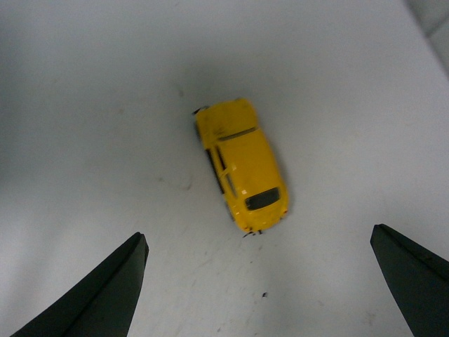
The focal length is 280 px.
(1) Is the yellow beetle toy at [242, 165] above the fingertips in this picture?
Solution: yes
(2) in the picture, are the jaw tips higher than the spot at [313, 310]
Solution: yes
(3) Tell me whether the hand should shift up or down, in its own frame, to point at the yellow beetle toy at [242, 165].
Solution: down
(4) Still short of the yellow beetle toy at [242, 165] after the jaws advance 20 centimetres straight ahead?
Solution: no
